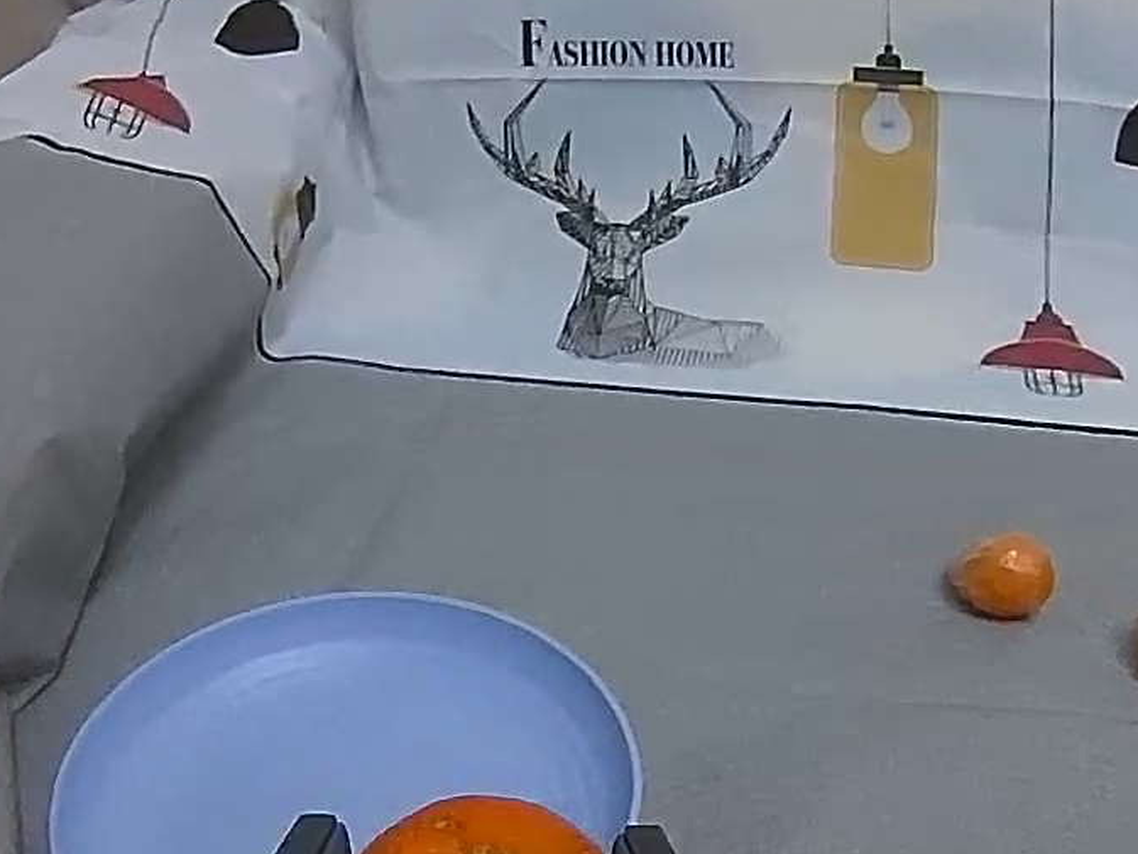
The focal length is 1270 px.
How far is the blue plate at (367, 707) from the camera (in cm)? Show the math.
Physical size ≈ 19.7 cm
Opposite edges: (56, 776), (613, 699)
Size in the image = sqrt((613 - 56)^2 + (776 - 699)^2) = 562 px
Depth = focal length * physical size / size in the image = 1270 * 19.7 / 562 = 44.5 cm
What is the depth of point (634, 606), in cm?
51.6
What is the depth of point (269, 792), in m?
0.434
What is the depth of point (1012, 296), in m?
0.664
